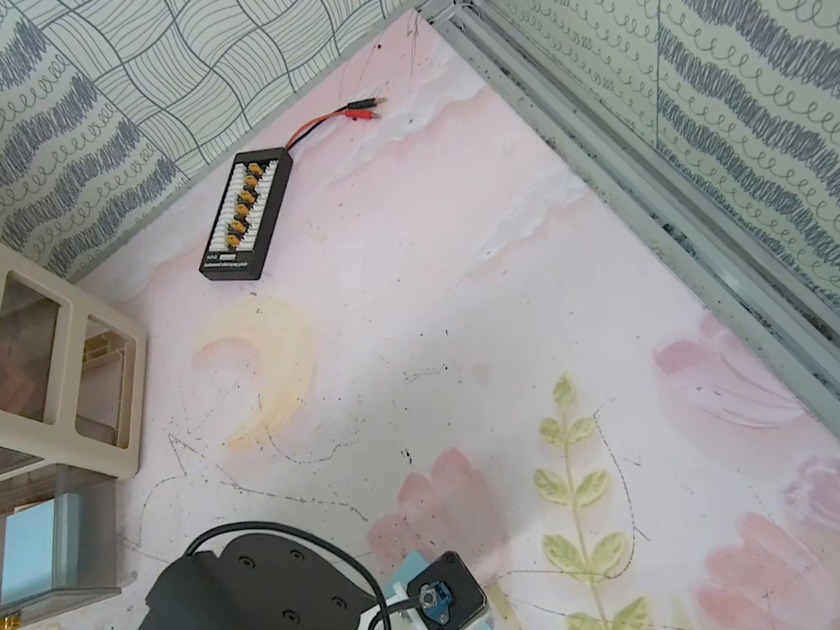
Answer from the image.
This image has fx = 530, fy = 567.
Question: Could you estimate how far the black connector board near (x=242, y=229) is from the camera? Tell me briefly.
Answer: Estimated at 0.558 meters.

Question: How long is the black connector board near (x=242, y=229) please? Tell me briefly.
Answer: It measures roughly 0.146 meters.

